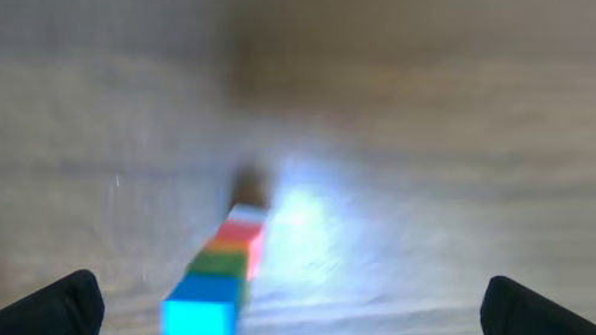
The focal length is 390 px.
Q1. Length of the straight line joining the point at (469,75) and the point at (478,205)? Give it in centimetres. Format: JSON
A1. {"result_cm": 9.1}

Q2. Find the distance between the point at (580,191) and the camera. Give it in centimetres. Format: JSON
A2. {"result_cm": 27.4}

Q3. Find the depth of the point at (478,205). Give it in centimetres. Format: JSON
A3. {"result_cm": 27.7}

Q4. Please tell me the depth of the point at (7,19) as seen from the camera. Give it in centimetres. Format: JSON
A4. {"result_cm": 28.1}

